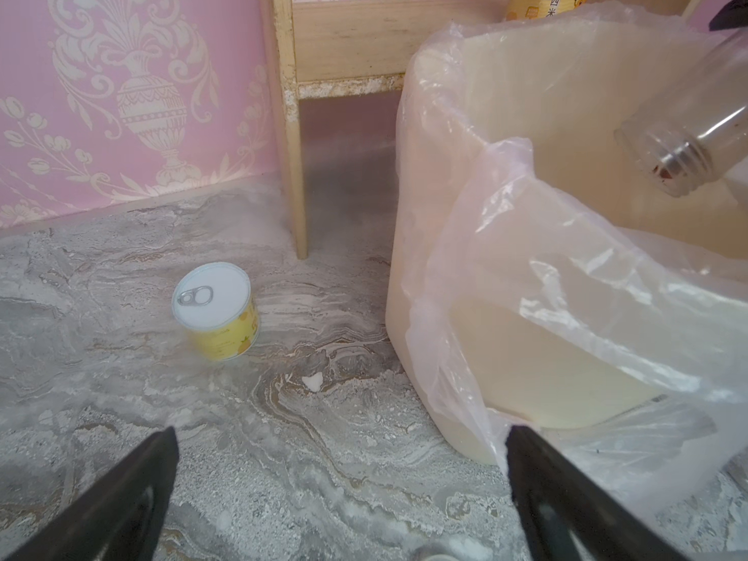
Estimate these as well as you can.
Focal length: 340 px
**What width must the gripper clear to close on the yellow tin (meters)? Format: JSON**
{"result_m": 0.068}

**Estimate how far the thin plastic liner at (571, 246) lies from the yellow tin at (216, 312) in the physical scene. I need it in meters. Format: JSON**
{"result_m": 0.294}

**Of the thin plastic liner and the yellow tin, which is a longer way from the camera? Format: JSON**
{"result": "yellow tin"}

